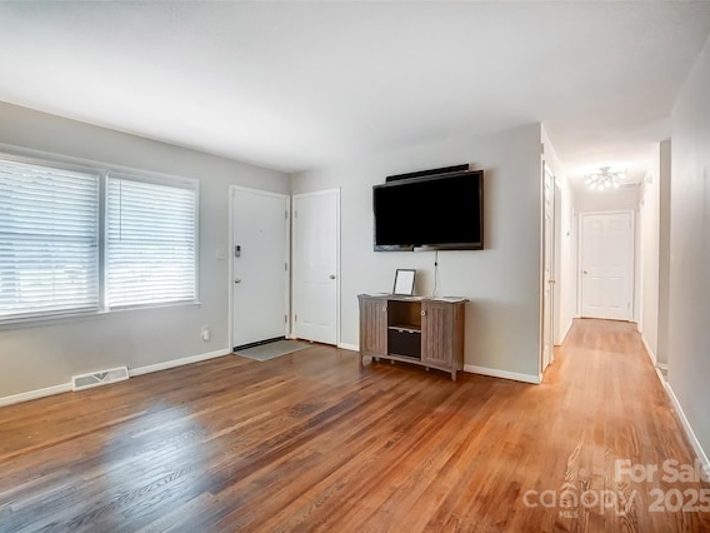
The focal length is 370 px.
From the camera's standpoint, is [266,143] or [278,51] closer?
[278,51]

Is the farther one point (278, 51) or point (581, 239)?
point (581, 239)

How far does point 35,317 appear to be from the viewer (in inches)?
118

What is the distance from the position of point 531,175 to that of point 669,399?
7.11ft

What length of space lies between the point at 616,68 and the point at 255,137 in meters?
2.99

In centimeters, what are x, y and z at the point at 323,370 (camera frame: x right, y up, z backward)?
(-33, -108, -383)

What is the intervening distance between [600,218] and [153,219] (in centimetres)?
755

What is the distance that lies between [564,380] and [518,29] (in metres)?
3.03

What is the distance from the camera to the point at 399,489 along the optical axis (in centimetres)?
185

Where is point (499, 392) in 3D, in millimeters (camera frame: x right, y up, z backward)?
(1251, -1092, -3261)

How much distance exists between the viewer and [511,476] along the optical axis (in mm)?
1980

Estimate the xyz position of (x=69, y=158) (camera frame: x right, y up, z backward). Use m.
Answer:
(-2.50, 0.95, -3.17)

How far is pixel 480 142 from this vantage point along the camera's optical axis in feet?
12.4

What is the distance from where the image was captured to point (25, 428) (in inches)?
97.3

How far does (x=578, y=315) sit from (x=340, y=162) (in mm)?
5831

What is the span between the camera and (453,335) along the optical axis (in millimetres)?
3576

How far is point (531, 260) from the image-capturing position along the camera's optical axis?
3.51 metres

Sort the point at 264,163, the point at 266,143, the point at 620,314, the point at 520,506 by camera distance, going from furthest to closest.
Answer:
the point at 620,314, the point at 264,163, the point at 266,143, the point at 520,506

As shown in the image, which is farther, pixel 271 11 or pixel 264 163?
pixel 264 163

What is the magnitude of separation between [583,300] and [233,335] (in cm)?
663

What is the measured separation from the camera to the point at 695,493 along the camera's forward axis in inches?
74.1

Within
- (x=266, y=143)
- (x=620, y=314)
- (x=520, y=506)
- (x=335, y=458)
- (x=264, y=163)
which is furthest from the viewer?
(x=620, y=314)

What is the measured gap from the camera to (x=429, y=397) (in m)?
3.13
